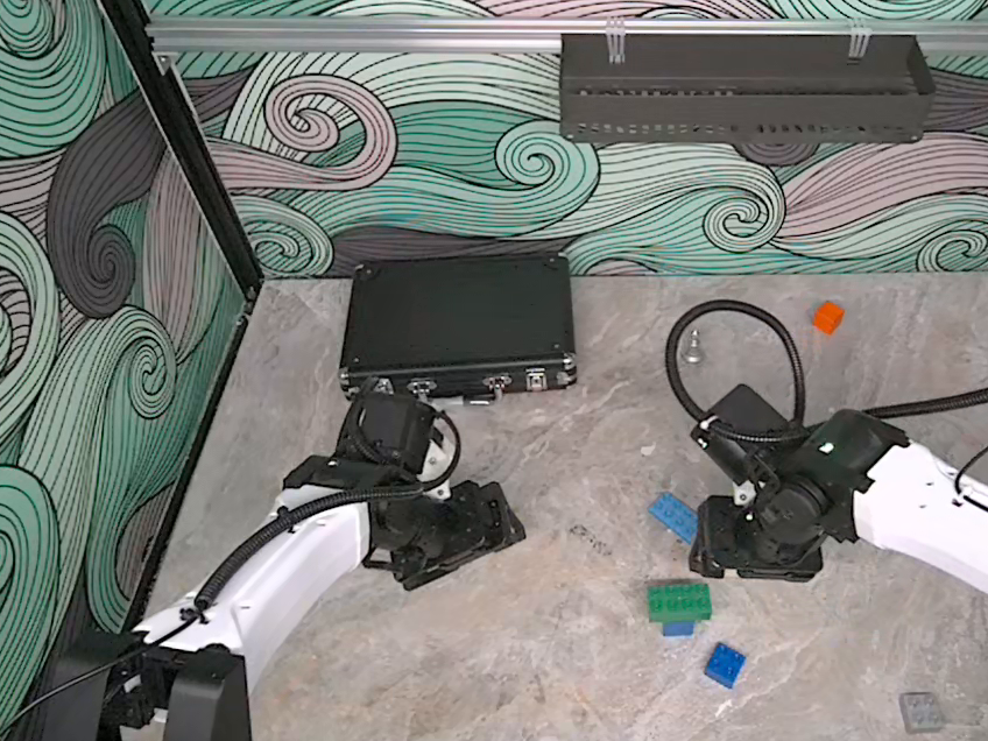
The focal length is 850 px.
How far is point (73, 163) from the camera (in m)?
0.88
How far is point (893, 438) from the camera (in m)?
0.59
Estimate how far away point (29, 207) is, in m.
0.82
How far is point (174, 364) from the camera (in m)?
1.08
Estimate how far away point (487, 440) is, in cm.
106.3
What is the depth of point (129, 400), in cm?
98.2
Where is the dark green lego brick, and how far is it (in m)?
(667, 604), 0.866 m
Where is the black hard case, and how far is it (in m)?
(506, 312), 1.091 m
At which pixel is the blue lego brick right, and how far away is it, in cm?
(724, 664), 86.1 cm
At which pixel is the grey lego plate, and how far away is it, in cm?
(922, 711), 83.1 cm
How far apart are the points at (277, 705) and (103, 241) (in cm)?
53.2
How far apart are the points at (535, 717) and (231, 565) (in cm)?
43.8
